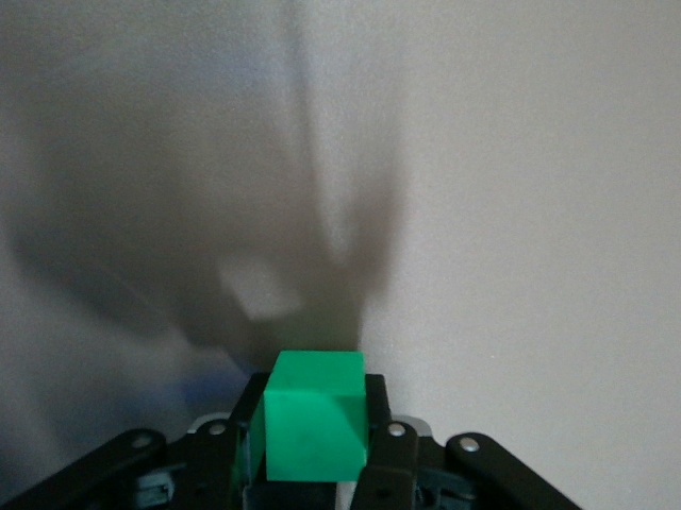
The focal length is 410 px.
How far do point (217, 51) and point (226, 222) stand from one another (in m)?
0.056

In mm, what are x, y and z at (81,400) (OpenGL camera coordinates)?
(-109, -59, -170)

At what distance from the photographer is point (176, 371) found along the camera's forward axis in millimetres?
169

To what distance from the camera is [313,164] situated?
0.145 metres

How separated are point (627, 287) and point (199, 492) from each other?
0.615 feet

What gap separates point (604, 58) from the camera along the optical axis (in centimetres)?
14.4

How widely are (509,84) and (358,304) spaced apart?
0.098m

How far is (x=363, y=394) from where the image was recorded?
13.3 cm

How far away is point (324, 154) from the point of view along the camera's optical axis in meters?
0.145

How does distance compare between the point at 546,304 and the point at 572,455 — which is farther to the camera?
the point at 572,455

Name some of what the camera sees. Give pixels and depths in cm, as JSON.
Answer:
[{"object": "green cube", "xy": [315, 427], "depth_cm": 13.2}]

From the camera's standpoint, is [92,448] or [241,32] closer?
[241,32]

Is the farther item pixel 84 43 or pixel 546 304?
pixel 546 304

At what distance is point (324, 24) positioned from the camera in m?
0.130

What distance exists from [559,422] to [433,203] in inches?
5.50

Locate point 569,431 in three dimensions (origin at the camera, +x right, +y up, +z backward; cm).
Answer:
(11.8, -9.0, -21.2)

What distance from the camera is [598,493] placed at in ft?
0.775

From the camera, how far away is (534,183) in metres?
0.157
